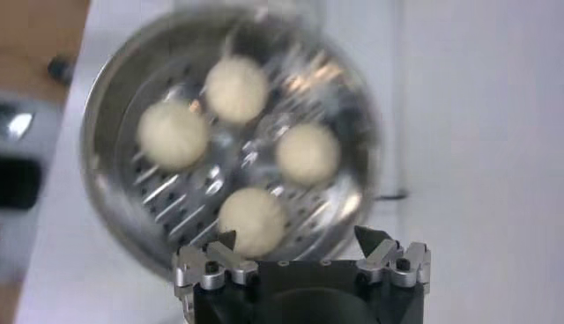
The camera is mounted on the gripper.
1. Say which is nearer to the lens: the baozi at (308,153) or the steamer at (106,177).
I'd say the steamer.
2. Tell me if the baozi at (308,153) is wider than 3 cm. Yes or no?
yes
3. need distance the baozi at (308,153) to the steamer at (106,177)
It comes to 20.9 cm.
